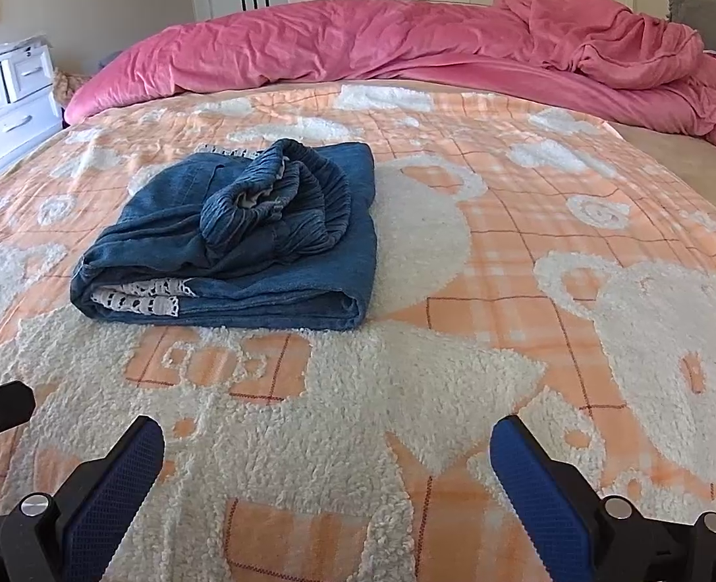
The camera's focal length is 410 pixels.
Q1. Work out how far the point at [620, 299] is from the point at [581, 42]. (in inches) Roughly is fine. Just the number.
A1. 29

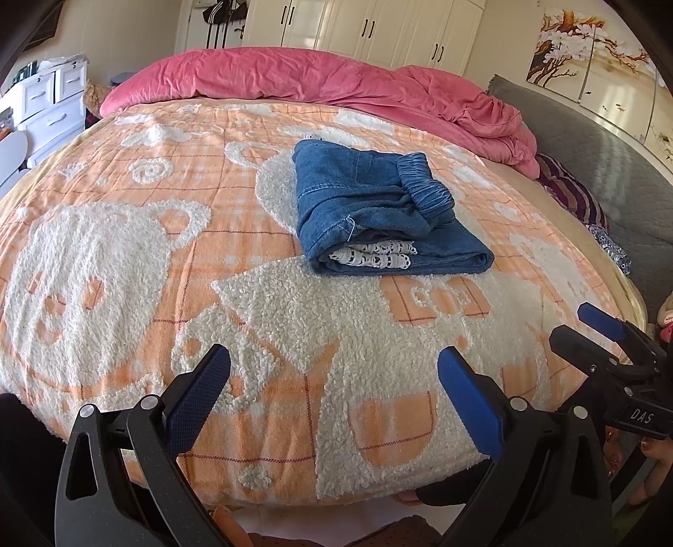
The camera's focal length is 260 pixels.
Q2. Work out how far the point at [303, 297] is from the point at [217, 443]. (in inches) Roughly is fine. Just the number.
A2. 4

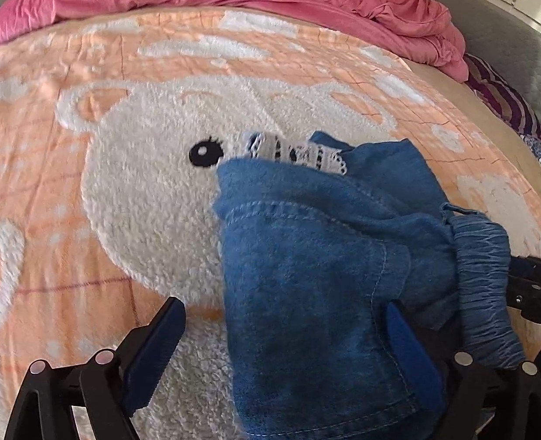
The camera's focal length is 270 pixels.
Q3. Work out how far the point at [113, 126] is from the point at [383, 291]. (in inches) Roughly is fine. Just the number.
A3. 9

